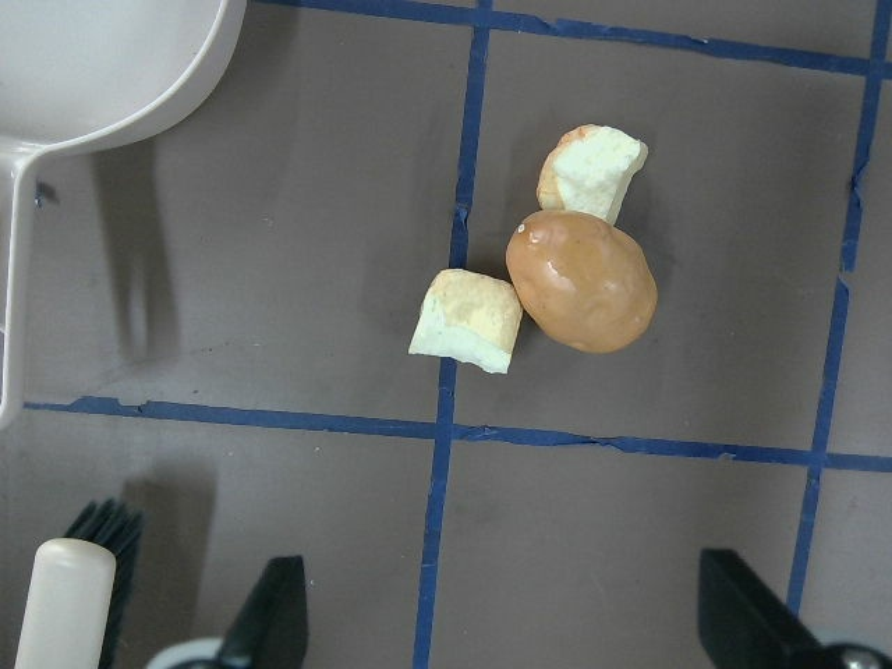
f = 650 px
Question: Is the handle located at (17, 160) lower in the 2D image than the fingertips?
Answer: no

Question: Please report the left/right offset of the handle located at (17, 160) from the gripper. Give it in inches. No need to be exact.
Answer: 8 to the left

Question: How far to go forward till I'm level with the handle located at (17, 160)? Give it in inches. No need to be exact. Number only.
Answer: 6

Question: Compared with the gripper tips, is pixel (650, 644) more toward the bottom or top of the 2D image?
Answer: bottom

